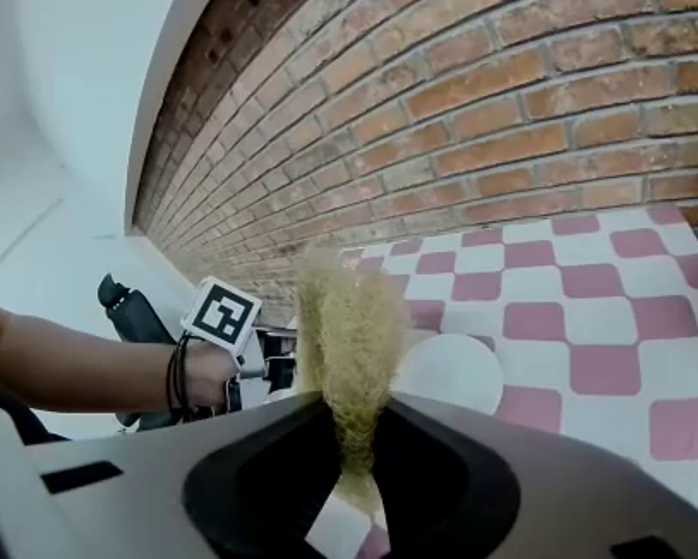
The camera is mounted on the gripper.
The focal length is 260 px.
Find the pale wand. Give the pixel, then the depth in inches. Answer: pale wand not visible
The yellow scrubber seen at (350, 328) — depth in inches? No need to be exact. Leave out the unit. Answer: 3
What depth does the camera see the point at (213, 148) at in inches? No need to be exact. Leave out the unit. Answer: 28
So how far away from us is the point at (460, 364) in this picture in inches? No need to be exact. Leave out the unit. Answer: 13
